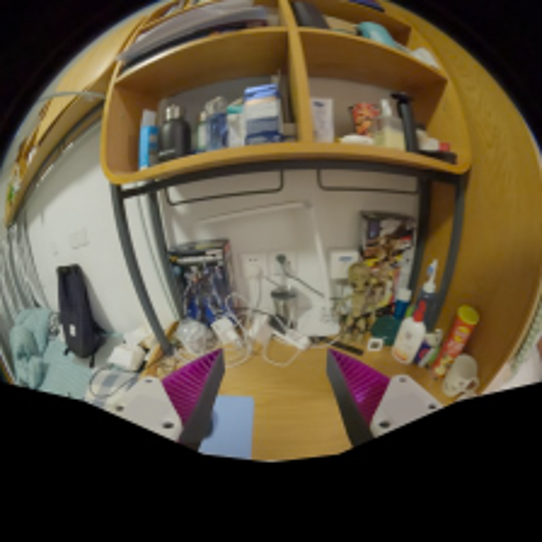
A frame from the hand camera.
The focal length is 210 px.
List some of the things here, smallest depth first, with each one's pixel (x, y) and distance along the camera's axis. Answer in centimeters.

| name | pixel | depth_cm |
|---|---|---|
| black bottle | [175, 134] | 31.4 |
| blue notebook | [233, 417] | 41.5 |
| white bottle | [410, 337] | 45.0 |
| white power strip | [291, 337] | 61.9 |

